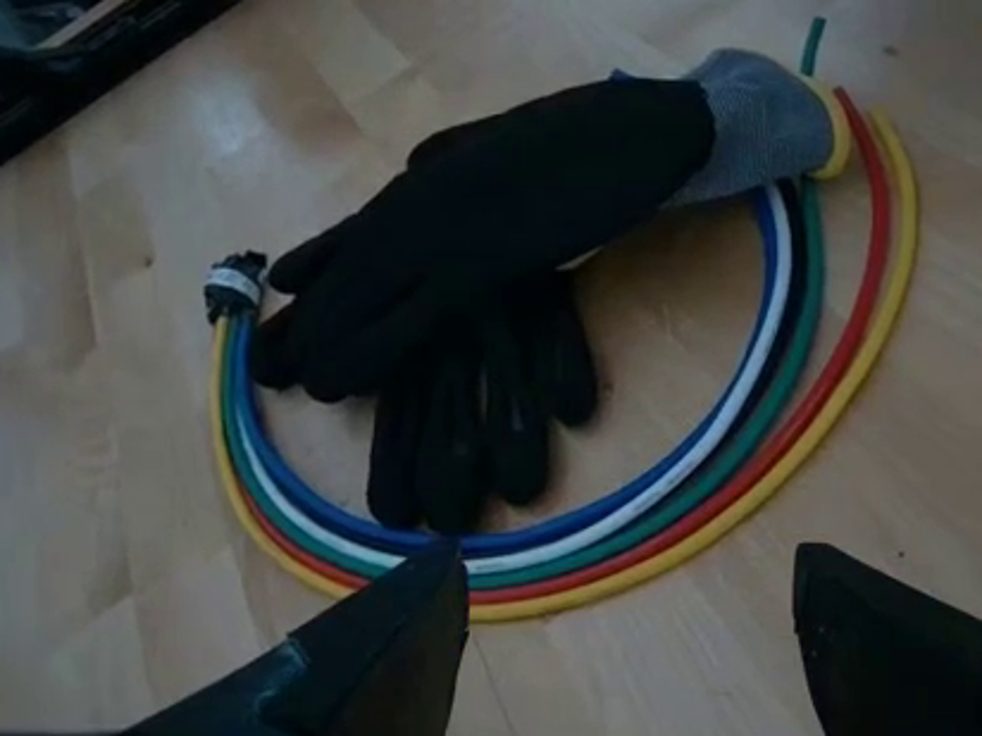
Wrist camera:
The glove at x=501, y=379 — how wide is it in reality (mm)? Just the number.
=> 87
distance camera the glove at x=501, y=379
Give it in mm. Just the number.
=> 263
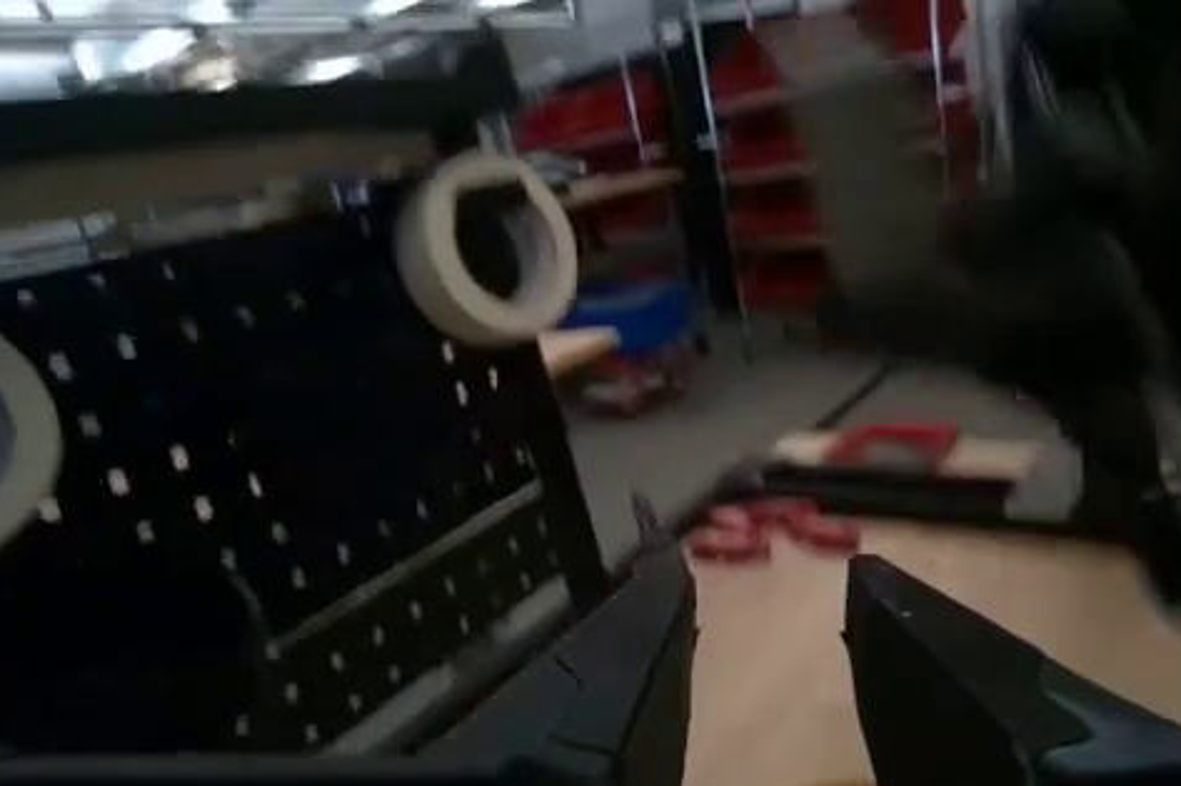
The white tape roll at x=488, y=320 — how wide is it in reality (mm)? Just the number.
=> 119
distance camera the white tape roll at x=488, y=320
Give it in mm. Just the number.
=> 517
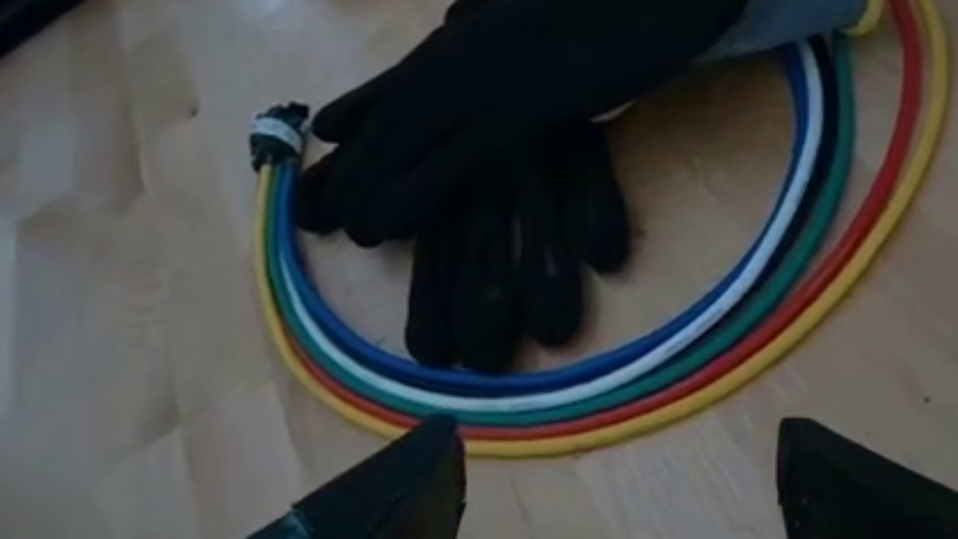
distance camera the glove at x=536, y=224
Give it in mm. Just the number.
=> 261
